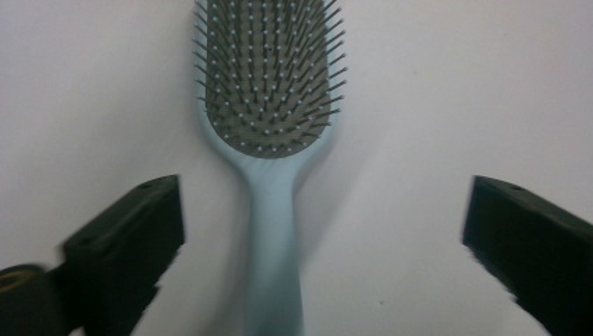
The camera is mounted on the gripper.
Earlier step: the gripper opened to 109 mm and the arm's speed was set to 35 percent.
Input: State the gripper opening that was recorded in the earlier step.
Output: The gripper opening was 109 mm.
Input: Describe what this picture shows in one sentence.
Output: A light blue hairbrush with dark bristles lies on a plain pale surface, with blurry black gripper fingers at the lower left and right edges.
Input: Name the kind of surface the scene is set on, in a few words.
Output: A plain, pale grey-white surface
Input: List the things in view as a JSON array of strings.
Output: ["hairbrush", "left gripper finger", "right gripper finger"]
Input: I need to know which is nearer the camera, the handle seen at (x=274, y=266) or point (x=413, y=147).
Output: the handle seen at (x=274, y=266)
